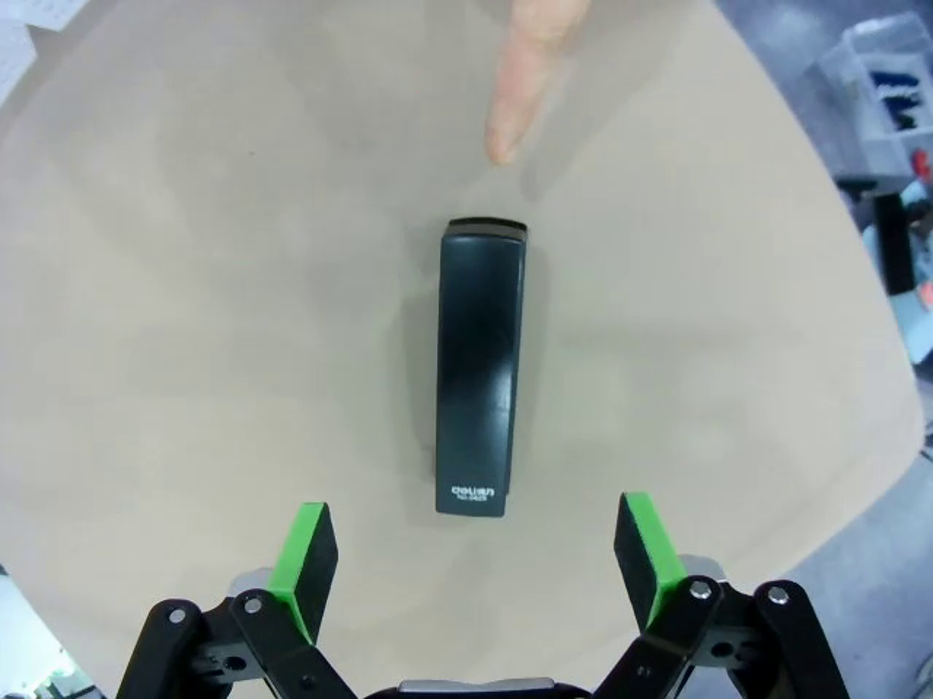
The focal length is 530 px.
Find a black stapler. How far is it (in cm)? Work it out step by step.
Pixel: (478, 385)
Edges: (438, 365), (518, 369)
Size in pixels = √((518 − 438)² + (369 − 365)²) = 80 px
Actual size ≈ 2.8 cm
Depth = focal length × actual size ÷ size in pixels = 530 × 2.8 ÷ 80 = 18.6 cm
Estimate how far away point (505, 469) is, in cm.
19.5
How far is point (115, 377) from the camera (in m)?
0.242
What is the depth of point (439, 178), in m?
0.217
